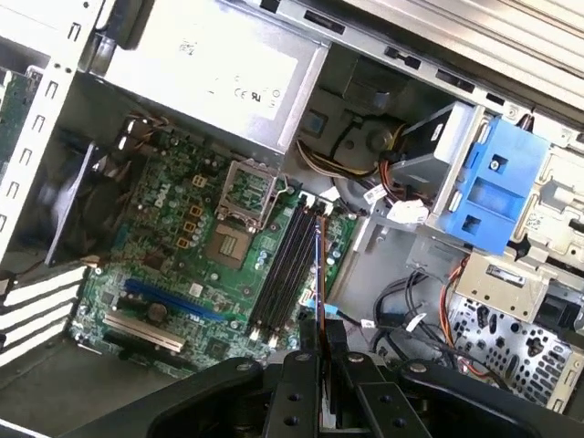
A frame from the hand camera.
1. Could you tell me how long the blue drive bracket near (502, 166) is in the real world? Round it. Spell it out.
Eight centimetres.
